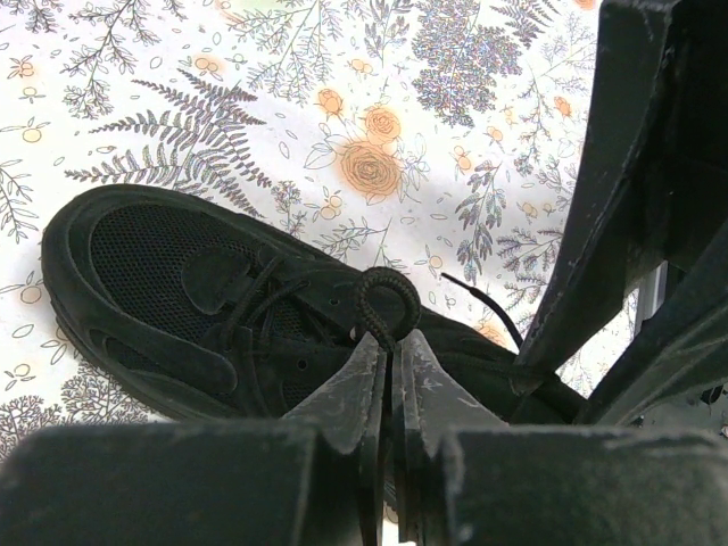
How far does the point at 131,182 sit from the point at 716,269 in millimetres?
274

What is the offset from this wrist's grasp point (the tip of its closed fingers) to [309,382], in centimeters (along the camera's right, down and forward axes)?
(-3.0, 2.1, 3.7)

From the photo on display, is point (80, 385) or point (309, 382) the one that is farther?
point (80, 385)

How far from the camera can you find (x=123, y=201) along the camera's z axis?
0.211m

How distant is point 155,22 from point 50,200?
0.455 feet

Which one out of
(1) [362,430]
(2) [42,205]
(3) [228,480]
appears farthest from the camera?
(2) [42,205]

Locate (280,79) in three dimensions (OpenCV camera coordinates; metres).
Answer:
(-0.056, -0.131, 0.336)

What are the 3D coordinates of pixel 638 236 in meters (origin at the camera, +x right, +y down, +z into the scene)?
(0.088, -0.012, 0.150)

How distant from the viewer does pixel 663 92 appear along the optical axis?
12.2 centimetres

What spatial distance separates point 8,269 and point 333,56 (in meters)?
0.243

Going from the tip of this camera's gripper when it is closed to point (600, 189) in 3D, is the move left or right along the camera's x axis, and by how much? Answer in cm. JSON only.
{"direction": "right", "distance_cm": 5.9}

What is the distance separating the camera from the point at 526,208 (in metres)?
0.367

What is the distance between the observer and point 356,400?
86 mm

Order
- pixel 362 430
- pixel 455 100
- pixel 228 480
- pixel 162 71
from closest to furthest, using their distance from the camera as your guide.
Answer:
pixel 228 480 < pixel 362 430 < pixel 162 71 < pixel 455 100

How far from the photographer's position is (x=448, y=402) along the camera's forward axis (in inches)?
3.36

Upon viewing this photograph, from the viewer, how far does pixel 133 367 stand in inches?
8.07

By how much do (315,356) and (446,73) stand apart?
29.6 centimetres

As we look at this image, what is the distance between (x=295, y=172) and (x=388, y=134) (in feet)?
0.260

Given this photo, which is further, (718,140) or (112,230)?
(112,230)

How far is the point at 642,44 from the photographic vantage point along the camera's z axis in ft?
0.387

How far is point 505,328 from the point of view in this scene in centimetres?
32.2

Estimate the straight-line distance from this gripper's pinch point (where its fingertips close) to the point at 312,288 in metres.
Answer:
0.067

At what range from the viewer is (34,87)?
0.280 m

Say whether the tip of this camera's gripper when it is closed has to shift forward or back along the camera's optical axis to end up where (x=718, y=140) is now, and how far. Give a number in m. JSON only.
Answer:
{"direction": "back", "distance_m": 0.020}

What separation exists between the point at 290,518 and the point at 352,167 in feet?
1.017

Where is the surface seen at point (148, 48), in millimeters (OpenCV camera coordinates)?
(-132, -138, 312)

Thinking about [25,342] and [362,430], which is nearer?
[362,430]
